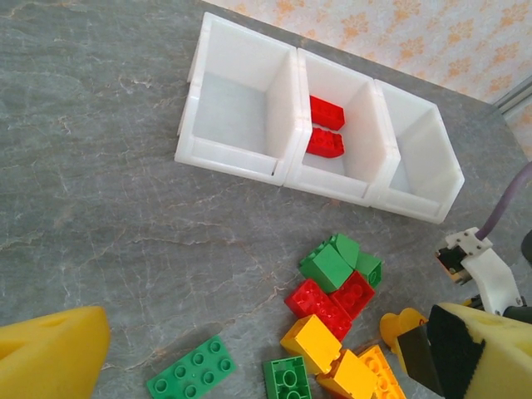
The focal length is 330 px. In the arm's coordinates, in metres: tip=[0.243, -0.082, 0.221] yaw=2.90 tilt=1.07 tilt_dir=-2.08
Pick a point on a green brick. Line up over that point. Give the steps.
Green brick: at (285, 374)
Spot straight below the gripper: (154, 371)
Offset right in the picture ≈ 0.109 m
Offset up in the picture ≈ 0.000 m
Picture right, in the arm's axes = (cos(yaw), sin(yaw)) = (cos(2.90), sin(2.90)) = (-0.971, 0.239)
Picture up, in the arm's axes = (-sin(yaw), cos(yaw)) = (-0.239, -0.971)
Move = offset right × picture right + offset up × picture up = 0.109 × (-0.971, 0.239) + 0.000 × (-0.239, -0.971) = (-0.106, 0.026) m
New position = tip + move = (0.243, -0.082) + (-0.106, 0.026) = (0.137, -0.056) m
Length of the move = √((-0.106)² + 0.026²) = 0.109 m
Lined up before moving (within 0.02 m)? 0.109 ≥ 0.02, so no
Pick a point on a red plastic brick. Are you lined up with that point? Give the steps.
Red plastic brick: at (326, 114)
Spot straight below the gripper: (154, 371)
Offset right in the picture ≈ 0.178 m
Offset up in the picture ≈ 0.327 m
Picture right, in the arm's axes = (cos(yaw), sin(yaw)) = (cos(2.90), sin(2.90)) = (-0.971, 0.239)
Picture up, in the arm's axes = (-sin(yaw), cos(yaw)) = (-0.239, -0.971)
Move = offset right × picture right + offset up × picture up = 0.178 × (-0.971, 0.239) + 0.327 × (-0.239, -0.971) = (-0.251, -0.275) m
New position = tip + move = (0.243, -0.082) + (-0.251, -0.275) = (-0.008, -0.357) m
Length of the move = √((-0.251)² + (-0.275)²) = 0.372 m
Lined up (within 0.02 m)? 0.372 ≥ 0.02, so no
